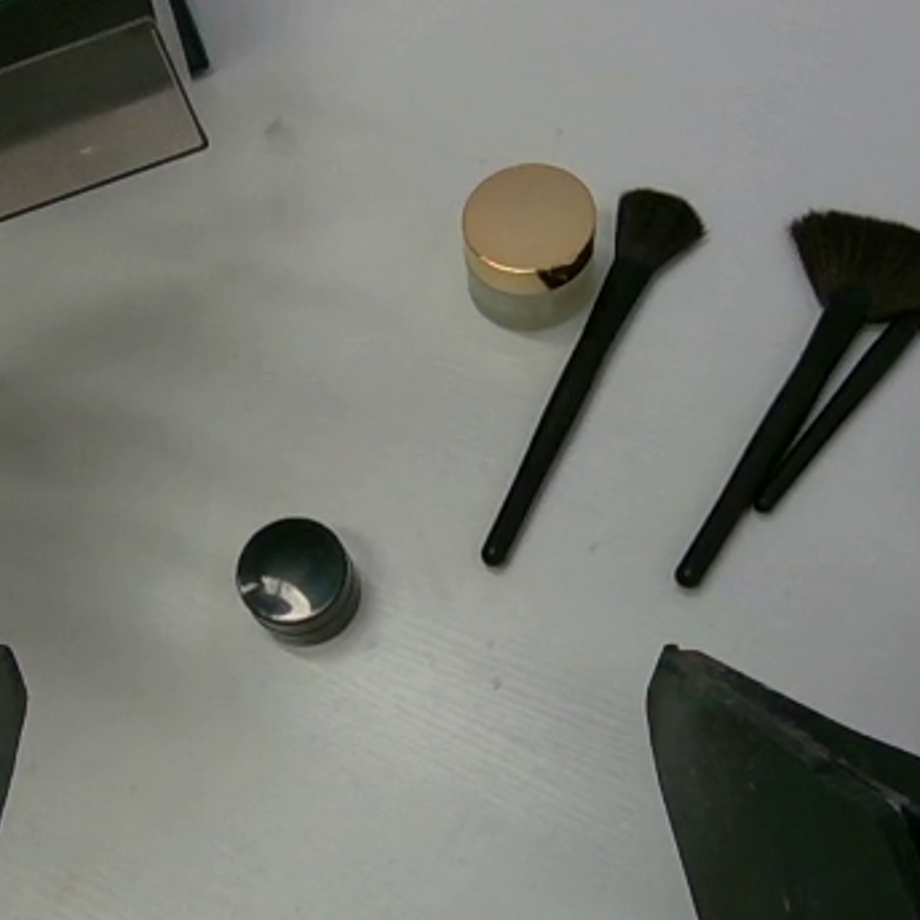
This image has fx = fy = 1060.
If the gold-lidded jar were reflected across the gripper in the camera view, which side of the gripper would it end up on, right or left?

left

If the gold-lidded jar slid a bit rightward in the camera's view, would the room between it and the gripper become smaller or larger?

larger

